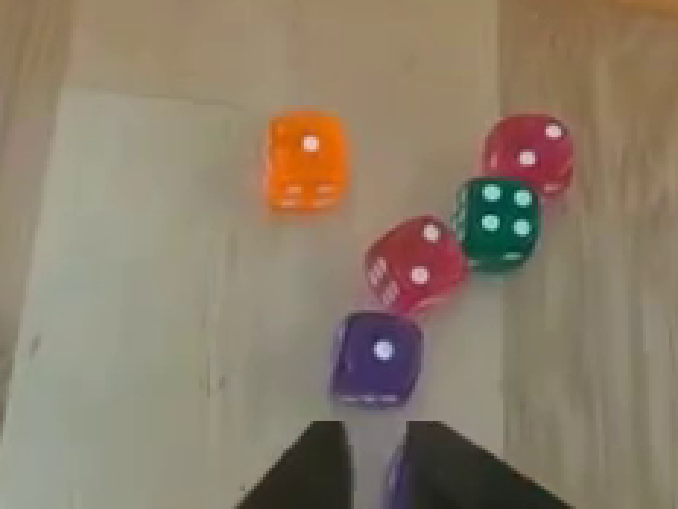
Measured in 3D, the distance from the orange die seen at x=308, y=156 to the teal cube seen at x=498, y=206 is 0.035m.
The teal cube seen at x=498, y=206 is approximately 0.015m in width.
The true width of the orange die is 0.014m.
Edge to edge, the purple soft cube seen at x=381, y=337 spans 0.014m.
